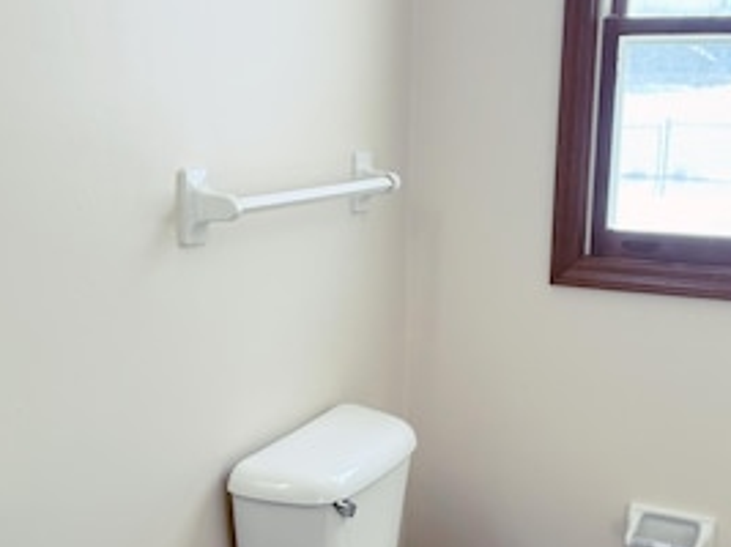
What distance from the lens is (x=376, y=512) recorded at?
7.29 ft

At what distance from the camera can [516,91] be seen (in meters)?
2.64

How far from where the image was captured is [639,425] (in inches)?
103

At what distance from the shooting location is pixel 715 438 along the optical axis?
2.54 meters

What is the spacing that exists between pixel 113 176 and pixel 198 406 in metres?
0.46

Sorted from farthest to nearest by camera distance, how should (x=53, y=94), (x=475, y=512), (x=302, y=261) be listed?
1. (x=475, y=512)
2. (x=302, y=261)
3. (x=53, y=94)

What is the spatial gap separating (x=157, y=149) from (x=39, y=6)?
1.06 feet

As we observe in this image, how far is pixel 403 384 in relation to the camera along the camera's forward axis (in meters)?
2.82

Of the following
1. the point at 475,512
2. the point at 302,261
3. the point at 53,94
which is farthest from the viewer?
the point at 475,512

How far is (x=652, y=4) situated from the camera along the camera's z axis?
2552 mm

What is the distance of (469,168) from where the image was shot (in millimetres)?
2706

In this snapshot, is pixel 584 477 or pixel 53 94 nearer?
pixel 53 94

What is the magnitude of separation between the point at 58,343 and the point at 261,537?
0.61 metres

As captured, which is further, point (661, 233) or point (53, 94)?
point (661, 233)

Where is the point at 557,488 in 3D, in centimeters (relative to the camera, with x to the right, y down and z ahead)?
(45, 50, 270)

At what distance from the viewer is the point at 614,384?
2.62 m

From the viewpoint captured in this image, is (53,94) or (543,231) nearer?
(53,94)

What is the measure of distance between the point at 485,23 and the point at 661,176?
0.52 m

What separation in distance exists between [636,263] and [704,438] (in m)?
0.41

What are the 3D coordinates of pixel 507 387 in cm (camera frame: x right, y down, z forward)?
(33, 27, 273)

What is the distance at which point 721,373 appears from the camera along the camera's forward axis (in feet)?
8.25

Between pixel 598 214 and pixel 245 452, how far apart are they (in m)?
1.01

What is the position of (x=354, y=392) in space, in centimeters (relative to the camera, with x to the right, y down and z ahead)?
(-2, 26, 256)
